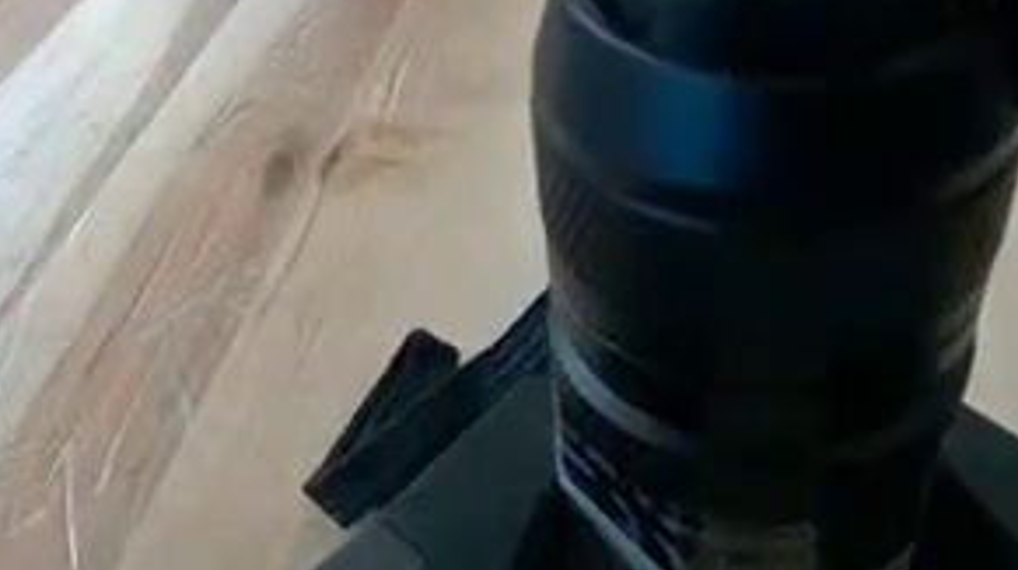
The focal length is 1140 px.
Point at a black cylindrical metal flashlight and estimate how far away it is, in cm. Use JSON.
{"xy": [778, 180], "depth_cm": 6.1}
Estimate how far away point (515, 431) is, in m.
0.090
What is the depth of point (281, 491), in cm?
18.5
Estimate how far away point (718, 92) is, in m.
0.060
